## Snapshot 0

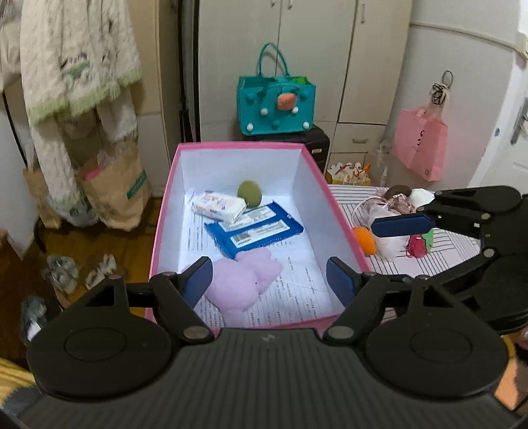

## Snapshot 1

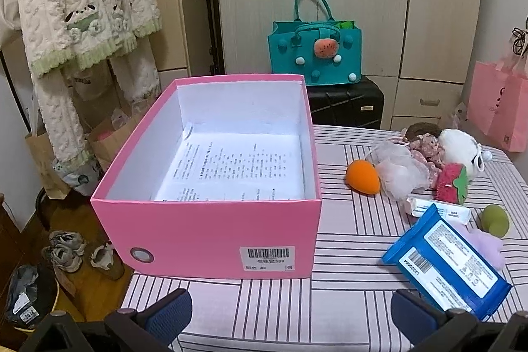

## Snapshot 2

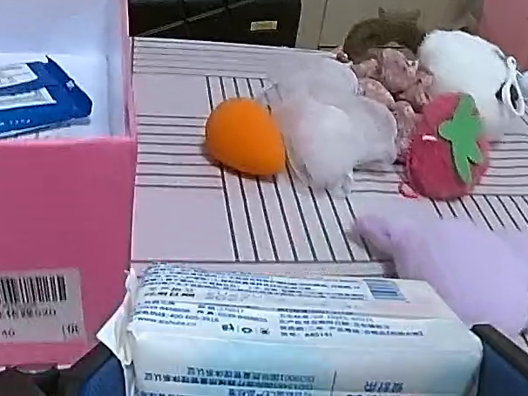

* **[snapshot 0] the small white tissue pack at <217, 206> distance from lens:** 0.377 m.
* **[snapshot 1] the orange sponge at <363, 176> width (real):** 0.048 m.
